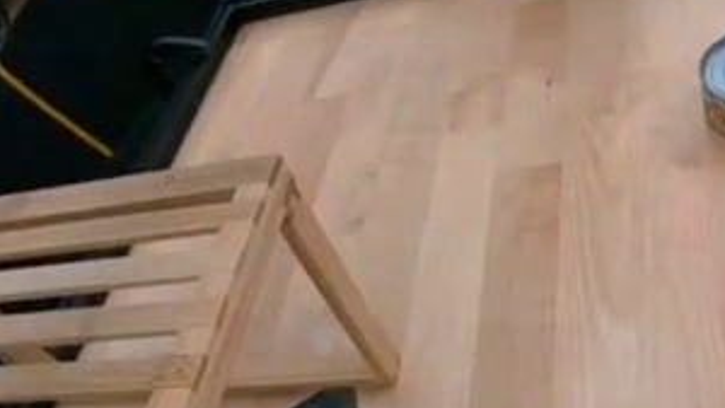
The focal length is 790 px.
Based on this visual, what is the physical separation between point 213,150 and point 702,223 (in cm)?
41.9

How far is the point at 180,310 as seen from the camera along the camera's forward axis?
310 mm

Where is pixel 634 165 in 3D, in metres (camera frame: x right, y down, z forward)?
(0.182, -0.026, 0.511)

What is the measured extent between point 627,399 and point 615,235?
0.119 meters

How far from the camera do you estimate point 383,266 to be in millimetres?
531

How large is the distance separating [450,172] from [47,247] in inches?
11.40

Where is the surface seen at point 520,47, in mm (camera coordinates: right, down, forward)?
(132, -129, 653)

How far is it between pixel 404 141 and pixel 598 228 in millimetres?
189

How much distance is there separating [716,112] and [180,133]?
1.508ft

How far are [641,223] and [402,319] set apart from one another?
162 mm

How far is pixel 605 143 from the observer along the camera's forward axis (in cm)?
53.5

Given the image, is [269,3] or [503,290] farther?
[269,3]

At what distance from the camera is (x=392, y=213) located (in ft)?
1.852

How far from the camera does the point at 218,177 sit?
367mm

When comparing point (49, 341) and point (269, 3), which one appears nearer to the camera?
point (49, 341)

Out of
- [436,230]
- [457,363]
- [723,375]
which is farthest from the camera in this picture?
[436,230]

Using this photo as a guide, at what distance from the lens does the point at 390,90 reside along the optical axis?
2.215 feet

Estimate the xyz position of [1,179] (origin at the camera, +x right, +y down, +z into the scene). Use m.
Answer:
(-0.646, -0.038, 1.523)

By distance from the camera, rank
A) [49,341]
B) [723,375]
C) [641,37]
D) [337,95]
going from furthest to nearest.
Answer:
[337,95] > [641,37] > [723,375] > [49,341]

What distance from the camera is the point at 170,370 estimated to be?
289mm

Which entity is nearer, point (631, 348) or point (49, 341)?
point (49, 341)

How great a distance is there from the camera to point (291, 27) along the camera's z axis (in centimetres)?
81.3

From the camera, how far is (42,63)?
1.638m
